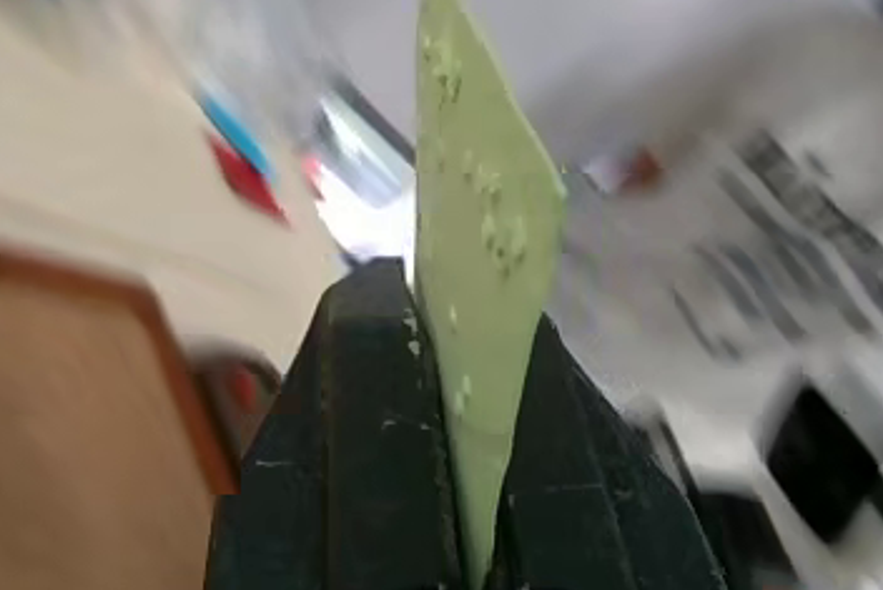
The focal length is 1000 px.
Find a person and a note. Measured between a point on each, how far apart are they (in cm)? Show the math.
Person: pixel (874, 239), depth: about 95.0 cm
Note: pixel (485, 177), depth: about 6.8 cm
Gap in the image plane: about 52.5 cm
Depth gap = 95.0 - 6.8 = 88.2 cm
Total distance = sqrt(gap in the image plane^2 + depth gap^2) = sqrt(52.5^2 + 88.2^2) = 102.6 cm
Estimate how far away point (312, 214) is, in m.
0.756
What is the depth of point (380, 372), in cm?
7.3
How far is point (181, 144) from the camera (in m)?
0.597
